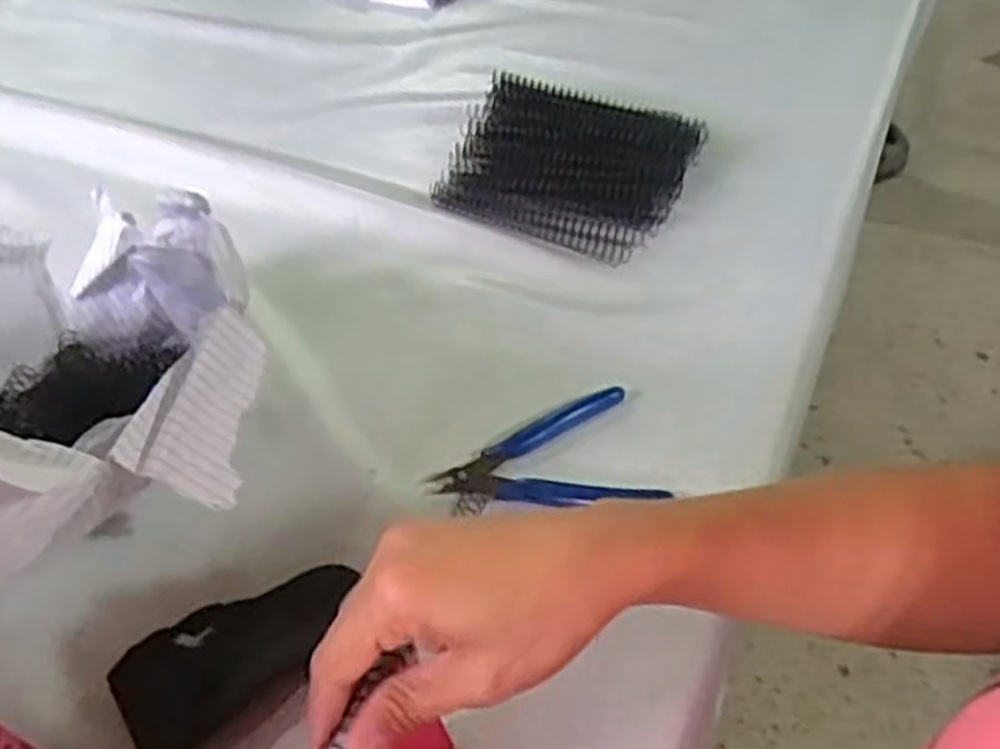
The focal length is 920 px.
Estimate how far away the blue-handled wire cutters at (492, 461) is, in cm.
51.1
